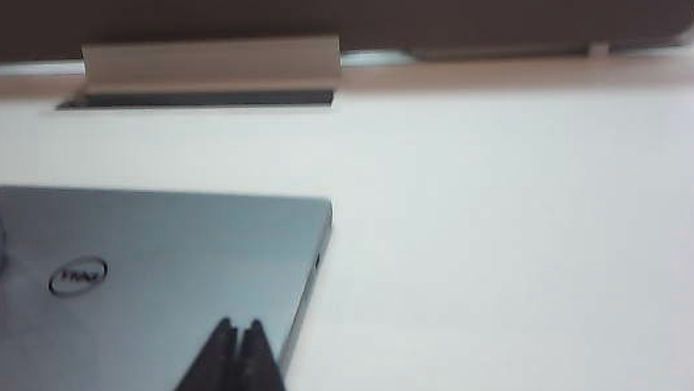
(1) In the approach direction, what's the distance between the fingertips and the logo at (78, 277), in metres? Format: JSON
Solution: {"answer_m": 0.236}
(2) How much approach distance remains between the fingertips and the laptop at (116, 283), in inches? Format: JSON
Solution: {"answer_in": 8.9}
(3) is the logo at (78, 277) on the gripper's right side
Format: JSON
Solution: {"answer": false}
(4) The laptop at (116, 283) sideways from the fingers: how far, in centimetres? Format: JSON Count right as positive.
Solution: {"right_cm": -12.2}
